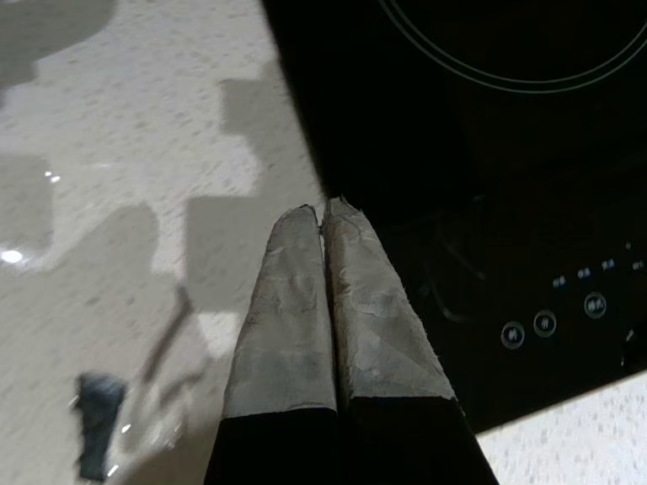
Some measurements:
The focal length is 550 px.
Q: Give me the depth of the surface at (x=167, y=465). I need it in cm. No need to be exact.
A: About 26 centimetres.
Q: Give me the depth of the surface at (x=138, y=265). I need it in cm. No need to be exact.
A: About 27 centimetres.
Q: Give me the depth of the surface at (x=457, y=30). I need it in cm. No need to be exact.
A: About 32 centimetres.
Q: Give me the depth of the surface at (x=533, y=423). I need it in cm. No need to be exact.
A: About 30 centimetres.
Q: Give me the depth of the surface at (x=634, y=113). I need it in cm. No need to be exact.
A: About 33 centimetres.
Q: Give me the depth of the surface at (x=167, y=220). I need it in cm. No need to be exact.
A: About 28 centimetres.
